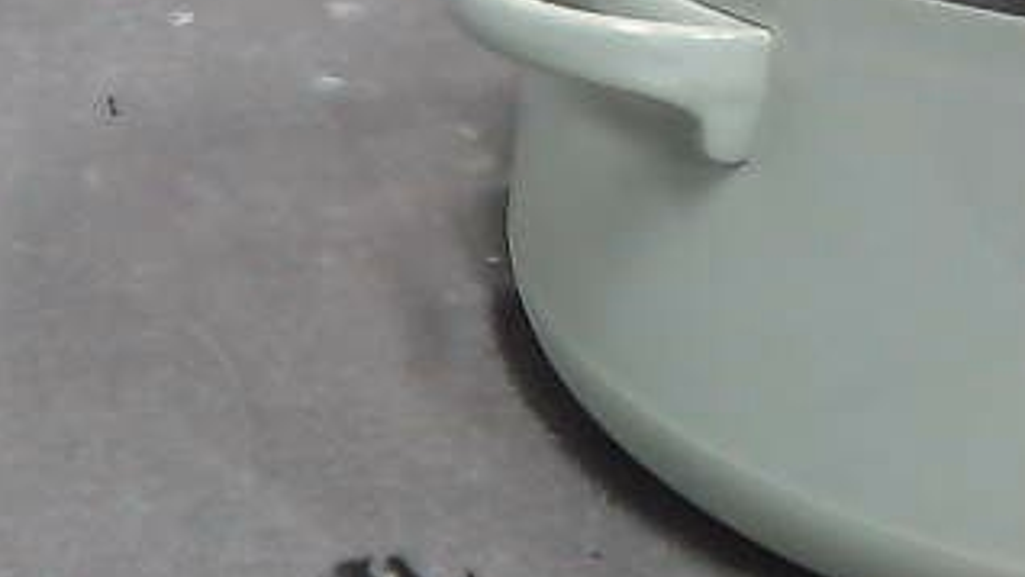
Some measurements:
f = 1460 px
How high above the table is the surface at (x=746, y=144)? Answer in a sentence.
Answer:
Measured up from the table, the surface at (x=746, y=144) is at 0.102 meters.
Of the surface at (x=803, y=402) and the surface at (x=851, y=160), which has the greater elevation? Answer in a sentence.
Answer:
The one that's higher is the surface at (x=851, y=160).
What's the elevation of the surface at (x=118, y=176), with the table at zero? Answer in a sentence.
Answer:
The surface at (x=118, y=176) is 0.000 meters above the table.
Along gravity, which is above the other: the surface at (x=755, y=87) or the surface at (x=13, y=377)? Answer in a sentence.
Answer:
The one that's higher is the surface at (x=755, y=87).
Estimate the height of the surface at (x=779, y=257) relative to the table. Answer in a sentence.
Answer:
Measured up from the table, the surface at (x=779, y=257) is at 0.084 meters.
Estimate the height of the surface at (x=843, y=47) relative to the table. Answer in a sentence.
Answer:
Measured up from the table, the surface at (x=843, y=47) is at 0.123 meters.
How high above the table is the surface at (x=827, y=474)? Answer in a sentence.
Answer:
Relative to the table, the height of the surface at (x=827, y=474) is 0.045 meters.
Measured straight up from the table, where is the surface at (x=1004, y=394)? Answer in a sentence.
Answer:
Measured up from the table, the surface at (x=1004, y=394) is at 0.072 meters.
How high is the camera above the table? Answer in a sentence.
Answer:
The lens's height over the table is 0.212 meters.
